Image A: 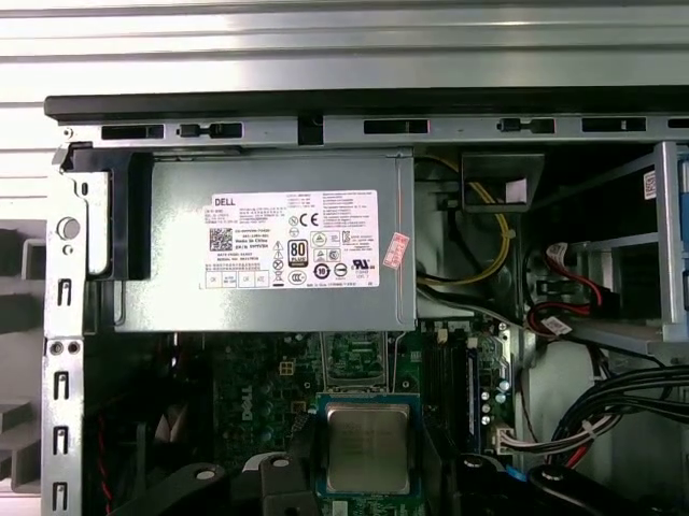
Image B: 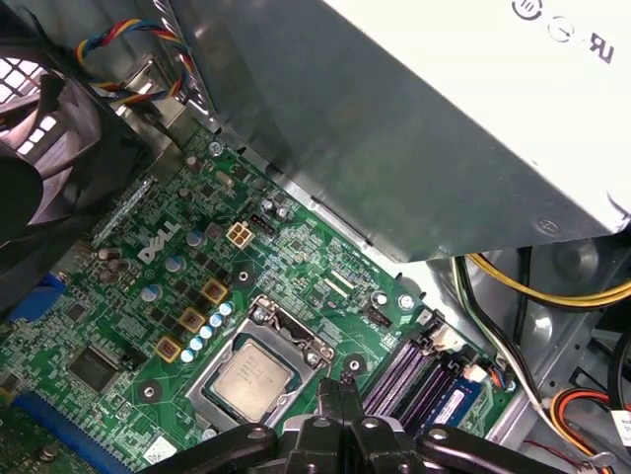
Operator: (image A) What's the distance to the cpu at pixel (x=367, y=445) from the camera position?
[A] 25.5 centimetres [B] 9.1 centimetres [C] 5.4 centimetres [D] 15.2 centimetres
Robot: D
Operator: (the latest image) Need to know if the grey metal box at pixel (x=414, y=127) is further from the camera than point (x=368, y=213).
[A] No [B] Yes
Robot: A
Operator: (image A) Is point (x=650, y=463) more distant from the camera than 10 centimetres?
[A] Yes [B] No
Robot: A
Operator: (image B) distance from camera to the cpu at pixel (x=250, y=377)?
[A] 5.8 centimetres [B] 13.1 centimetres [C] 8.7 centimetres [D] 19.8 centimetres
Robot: D
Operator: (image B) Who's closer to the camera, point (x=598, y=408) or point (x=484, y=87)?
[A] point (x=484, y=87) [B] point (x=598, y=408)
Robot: A
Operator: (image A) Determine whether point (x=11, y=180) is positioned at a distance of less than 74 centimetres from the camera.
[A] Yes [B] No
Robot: A
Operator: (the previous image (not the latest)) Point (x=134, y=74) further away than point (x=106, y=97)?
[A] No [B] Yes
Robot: B
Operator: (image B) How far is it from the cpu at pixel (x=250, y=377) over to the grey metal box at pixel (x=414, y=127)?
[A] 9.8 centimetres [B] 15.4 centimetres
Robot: B
